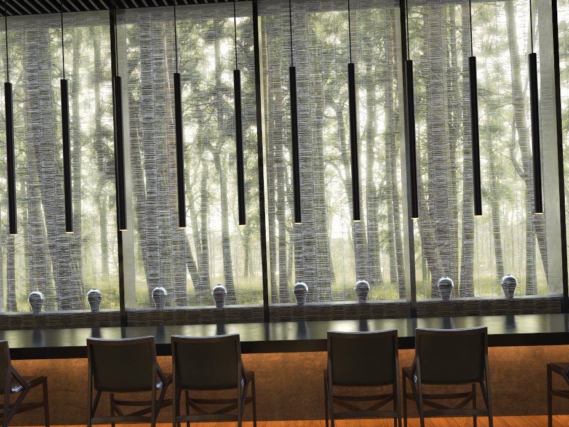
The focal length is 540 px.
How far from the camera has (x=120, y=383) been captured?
11.9 feet

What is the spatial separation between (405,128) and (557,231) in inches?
72.9

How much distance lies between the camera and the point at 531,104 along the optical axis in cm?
435

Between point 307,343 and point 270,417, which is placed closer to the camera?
point 307,343

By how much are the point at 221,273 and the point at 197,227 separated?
534 millimetres

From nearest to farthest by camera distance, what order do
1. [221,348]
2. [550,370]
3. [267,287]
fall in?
[221,348], [550,370], [267,287]

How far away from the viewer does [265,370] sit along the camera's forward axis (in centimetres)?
430

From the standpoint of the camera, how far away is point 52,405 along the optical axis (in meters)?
4.39

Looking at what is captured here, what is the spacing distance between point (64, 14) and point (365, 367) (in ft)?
15.8

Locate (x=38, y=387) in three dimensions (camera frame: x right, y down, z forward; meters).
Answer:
(-2.02, 1.43, 4.41)

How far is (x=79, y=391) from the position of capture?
4385 millimetres

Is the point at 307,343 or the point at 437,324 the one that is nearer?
the point at 307,343

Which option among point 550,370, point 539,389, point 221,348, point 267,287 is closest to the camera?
point 221,348

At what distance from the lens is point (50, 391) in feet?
14.4

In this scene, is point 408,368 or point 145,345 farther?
point 408,368

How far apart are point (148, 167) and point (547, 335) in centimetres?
1675

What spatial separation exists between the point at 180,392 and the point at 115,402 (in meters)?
0.65

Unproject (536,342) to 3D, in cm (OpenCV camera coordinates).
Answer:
(181, 93, 386)

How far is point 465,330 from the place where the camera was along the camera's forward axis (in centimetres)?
342

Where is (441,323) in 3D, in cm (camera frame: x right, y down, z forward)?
(131, 92, 449)

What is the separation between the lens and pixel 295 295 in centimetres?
558

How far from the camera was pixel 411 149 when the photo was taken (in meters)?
4.36

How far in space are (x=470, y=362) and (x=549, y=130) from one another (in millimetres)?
3090
